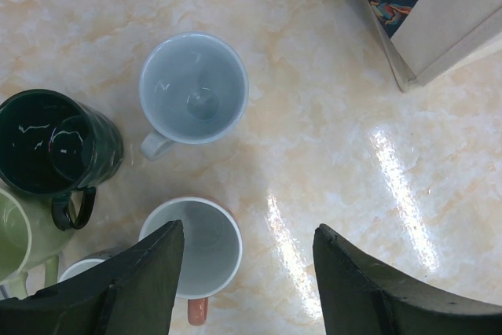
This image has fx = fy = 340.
**Cropping away the lower part of the picture bit by bit, which of the pale blue mug at (194, 79) or the dark green mug at (55, 149) is the last to remain?
[a] the dark green mug
[b] the pale blue mug**
b

**If a divider were set up midway between the pale blue mug at (194, 79) and the dark green mug at (55, 149), which compartment would the pale blue mug at (194, 79) end up in, from the camera's view: right or left?
[a] left
[b] right**
b

**A scan reads the image's pixels row by row starting from the top. Which does it reach first, the pale blue mug at (194, 79) or the dark green mug at (55, 149)?
[a] the dark green mug
[b] the pale blue mug**
b

**Which side of the dark green mug at (55, 149) is the inner side, facing the pale blue mug at (194, 79), in the image, right or left?
[a] left
[b] right**
b

